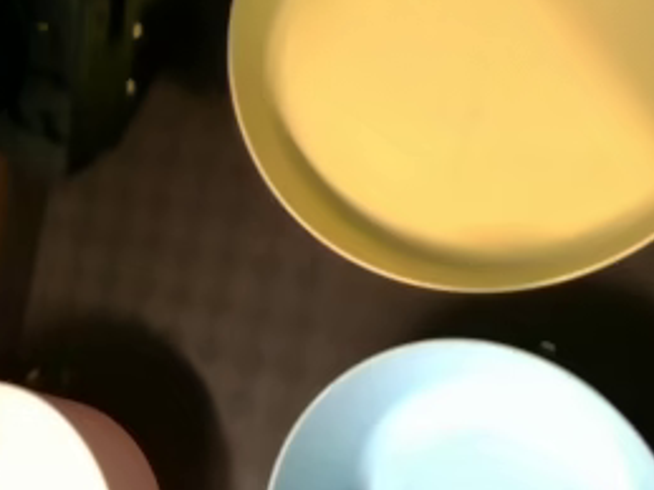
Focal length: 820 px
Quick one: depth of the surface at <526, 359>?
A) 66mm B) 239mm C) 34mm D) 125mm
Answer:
B)
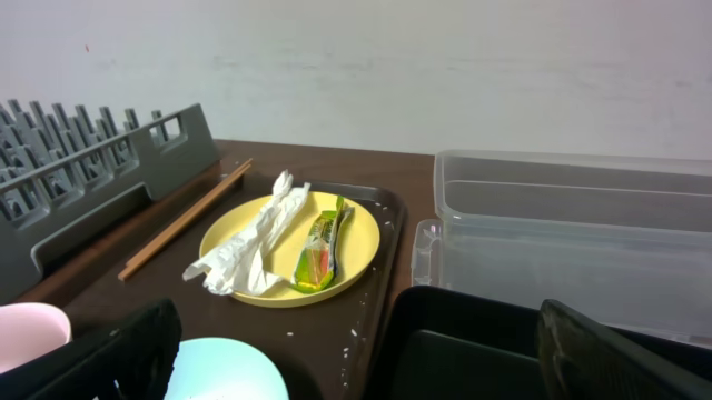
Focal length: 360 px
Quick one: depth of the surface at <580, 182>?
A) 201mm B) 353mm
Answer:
B)
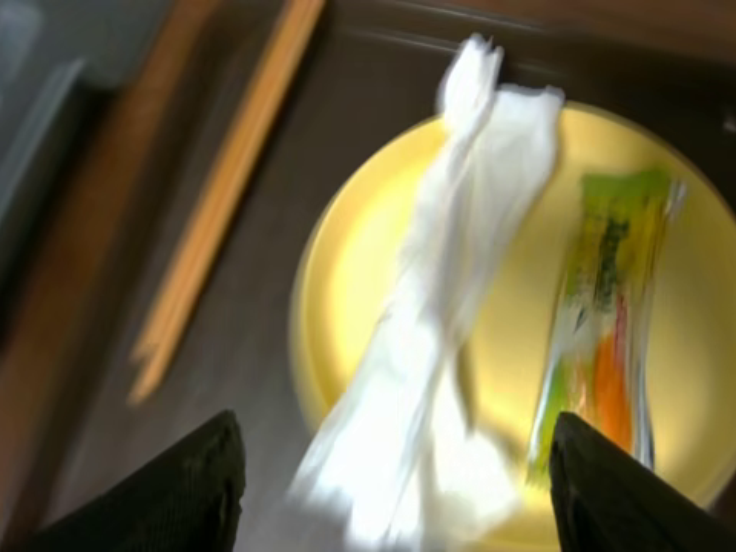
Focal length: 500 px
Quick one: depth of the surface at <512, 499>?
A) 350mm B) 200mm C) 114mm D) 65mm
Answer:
B)
